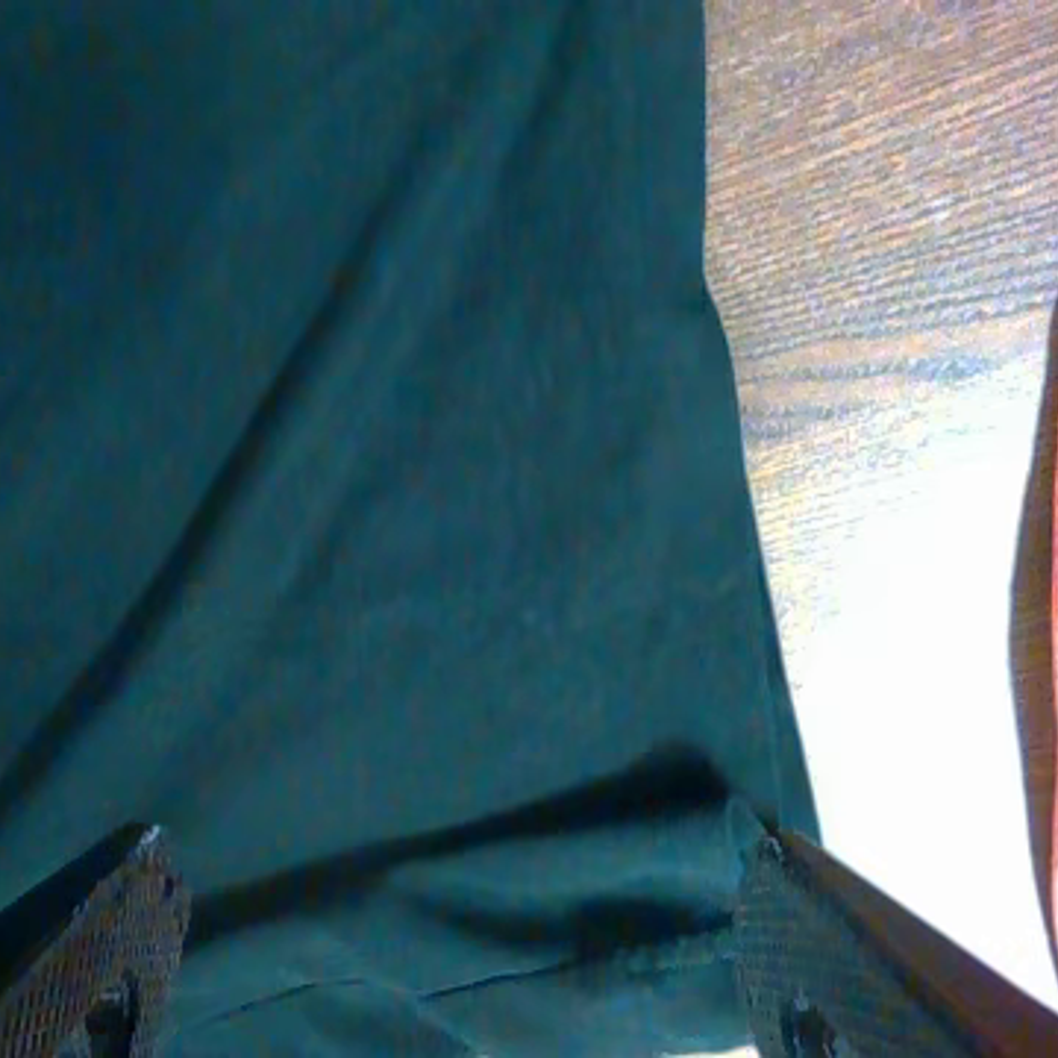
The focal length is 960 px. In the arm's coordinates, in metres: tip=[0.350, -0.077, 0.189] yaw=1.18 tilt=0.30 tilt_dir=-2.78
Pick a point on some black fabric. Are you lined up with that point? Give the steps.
Black fabric: pixel (133, 468)
Where the gripper would land: (597, 513)
Offset right in the image ≈ -0.147 m
Offset up in the image ≈ 0.009 m
Image right, in the arm's axes = (cos(yaw), sin(yaw)) = (cos(1.18), sin(1.18)) = (0.381, 0.925)
Image up, in the arm's axes = (-sin(yaw), cos(yaw)) = (-0.925, 0.381)
Move = offset right * image right + offset up * image up = -0.147 * (0.381, 0.925) + 0.009 * (-0.925, 0.381) = (-0.064, -0.133) m
New position = tip + move = (0.350, -0.077) + (-0.064, -0.133) = (0.286, -0.210) m
Length of the move = sqrt((-0.064)^2 + (-0.133)^2) = 0.148 m
Lined up (within 0.02 m)? 0.148 >= 0.02, so no
